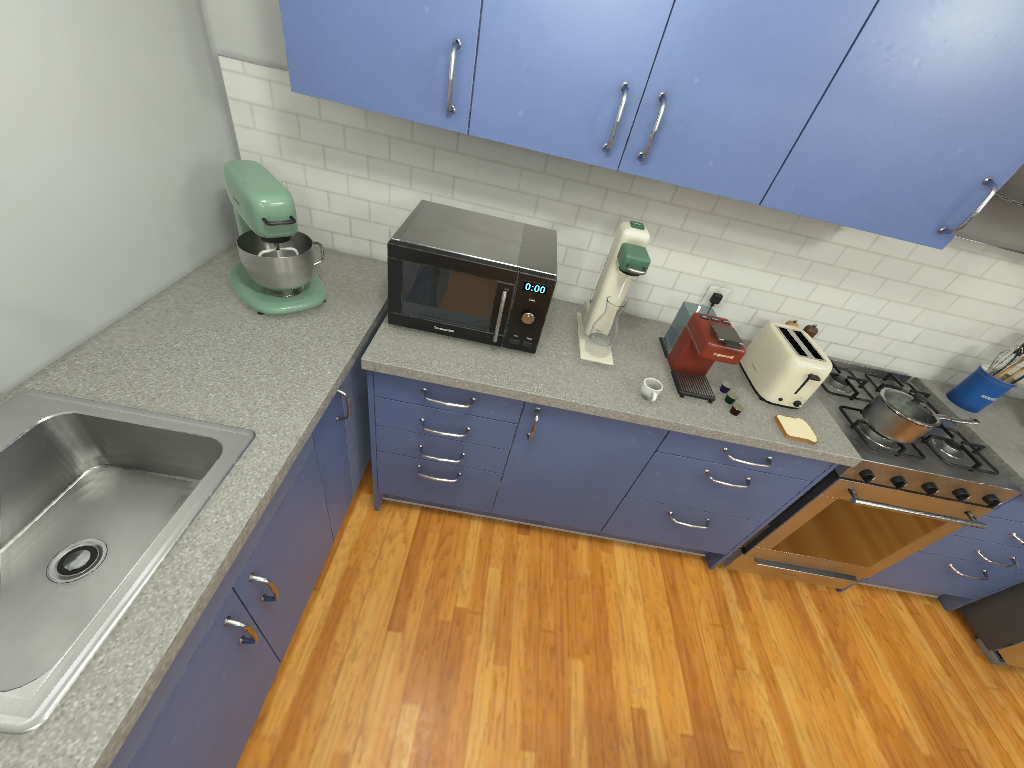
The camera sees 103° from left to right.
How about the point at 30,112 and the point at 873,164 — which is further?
the point at 873,164

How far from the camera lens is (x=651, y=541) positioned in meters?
1.92

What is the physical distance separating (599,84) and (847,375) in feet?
5.24

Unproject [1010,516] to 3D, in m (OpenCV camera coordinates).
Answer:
(1.824, 0.485, 1.481)

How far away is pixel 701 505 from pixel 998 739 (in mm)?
1520

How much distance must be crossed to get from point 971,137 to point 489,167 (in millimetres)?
1250

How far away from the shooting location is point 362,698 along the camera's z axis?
4.350 feet

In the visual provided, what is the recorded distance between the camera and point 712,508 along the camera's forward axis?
1.59 metres

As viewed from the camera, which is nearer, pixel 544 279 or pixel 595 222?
pixel 544 279

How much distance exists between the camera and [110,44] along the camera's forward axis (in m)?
0.95

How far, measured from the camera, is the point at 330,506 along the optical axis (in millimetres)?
1400

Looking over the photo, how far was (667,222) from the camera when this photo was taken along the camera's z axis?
145.1 centimetres

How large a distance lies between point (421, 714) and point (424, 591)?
0.38 meters

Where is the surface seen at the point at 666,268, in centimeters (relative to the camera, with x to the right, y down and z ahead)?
(59.6, -44.6, 156.2)

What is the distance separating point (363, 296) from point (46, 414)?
0.82m

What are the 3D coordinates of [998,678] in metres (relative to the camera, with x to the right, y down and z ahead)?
(2.162, 1.309, 1.799)

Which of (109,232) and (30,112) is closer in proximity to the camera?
(30,112)

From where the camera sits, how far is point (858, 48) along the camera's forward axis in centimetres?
87.6

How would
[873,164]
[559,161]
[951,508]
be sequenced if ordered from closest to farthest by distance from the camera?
[873,164] → [559,161] → [951,508]

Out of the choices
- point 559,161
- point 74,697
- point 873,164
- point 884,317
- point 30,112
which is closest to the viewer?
point 74,697

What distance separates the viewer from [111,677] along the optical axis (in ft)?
1.92

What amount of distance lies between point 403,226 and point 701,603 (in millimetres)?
1939

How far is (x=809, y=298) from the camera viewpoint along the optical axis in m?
1.60
